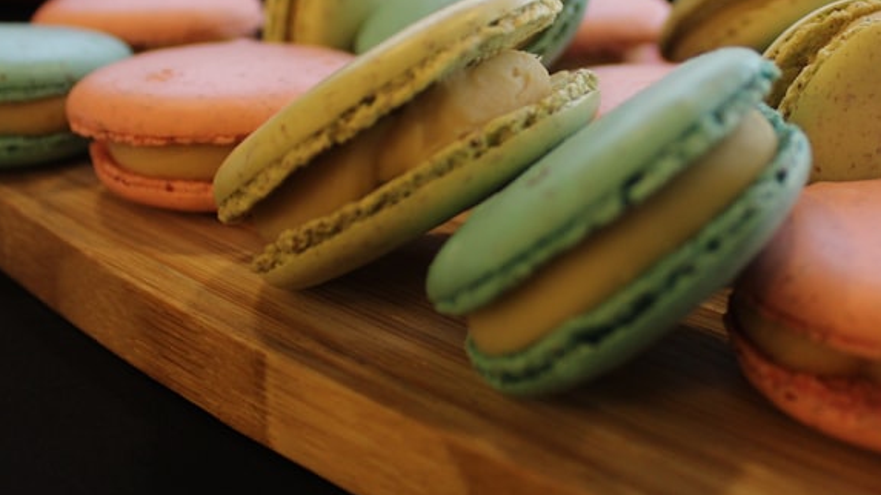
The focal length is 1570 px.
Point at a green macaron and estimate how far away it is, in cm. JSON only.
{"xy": [623, 226], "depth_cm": 17.2}
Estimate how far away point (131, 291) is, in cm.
20.9
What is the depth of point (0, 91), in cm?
24.7
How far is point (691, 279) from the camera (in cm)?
16.9
